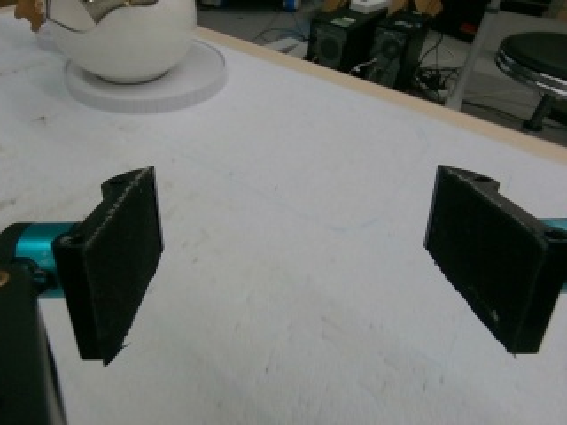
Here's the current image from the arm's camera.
Give the depth of point x=270, y=202 relative to the camera. Answer: 0.276 metres
Give the depth of point x=163, y=117 relative to the camera. Answer: 0.350 metres
Give the depth of point x=130, y=195 relative to the camera. Answer: 0.091 metres
Give the depth of point x=408, y=52 relative to the camera. Answer: 1.649 metres
Give the depth of point x=381, y=200 relative to the camera. Answer: 0.289 metres
Give the depth of point x=89, y=319 relative to the camera. Answer: 0.072 metres
Check whether the distance from the camera to point x=295, y=61 exceeds 0.2 metres. Answer: Yes
So how far is point x=270, y=202 from point x=163, y=117? Answer: 0.149 metres
